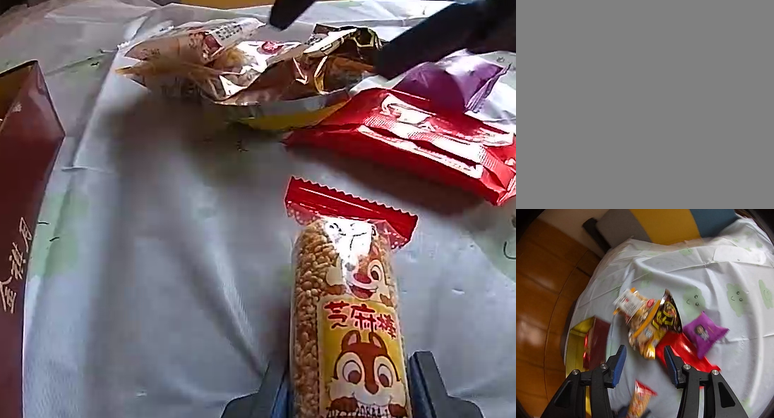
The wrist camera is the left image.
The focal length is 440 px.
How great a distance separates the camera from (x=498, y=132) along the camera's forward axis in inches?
7.49

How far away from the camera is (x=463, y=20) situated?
0.145 metres

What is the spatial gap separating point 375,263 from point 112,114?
20.8 centimetres

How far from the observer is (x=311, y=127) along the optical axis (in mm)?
207

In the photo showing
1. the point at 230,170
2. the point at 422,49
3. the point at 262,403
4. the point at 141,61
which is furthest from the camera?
the point at 141,61

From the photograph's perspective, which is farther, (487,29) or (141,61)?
(141,61)

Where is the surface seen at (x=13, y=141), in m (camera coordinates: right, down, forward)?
(-0.110, -0.031, 0.170)

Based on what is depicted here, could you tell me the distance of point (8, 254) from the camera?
0.145 meters

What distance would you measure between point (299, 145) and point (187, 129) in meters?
0.066

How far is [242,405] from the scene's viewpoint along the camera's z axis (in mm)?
91

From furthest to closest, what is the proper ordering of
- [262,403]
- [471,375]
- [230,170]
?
[230,170] > [471,375] > [262,403]

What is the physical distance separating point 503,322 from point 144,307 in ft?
0.415

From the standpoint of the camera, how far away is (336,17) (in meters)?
0.361

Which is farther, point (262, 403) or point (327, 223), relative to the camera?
point (327, 223)

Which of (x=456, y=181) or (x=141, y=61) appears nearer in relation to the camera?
(x=456, y=181)

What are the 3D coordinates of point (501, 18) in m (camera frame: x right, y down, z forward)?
(0.086, -0.075, 0.134)

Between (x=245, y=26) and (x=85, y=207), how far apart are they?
134 mm

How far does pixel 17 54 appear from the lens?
0.430 metres

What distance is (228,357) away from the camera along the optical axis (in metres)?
0.132

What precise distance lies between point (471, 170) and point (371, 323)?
101mm

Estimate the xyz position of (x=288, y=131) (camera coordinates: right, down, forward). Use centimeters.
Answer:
(1.5, -3.9, 21.8)

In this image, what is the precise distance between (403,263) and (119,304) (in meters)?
0.107

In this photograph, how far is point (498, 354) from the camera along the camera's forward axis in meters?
0.118
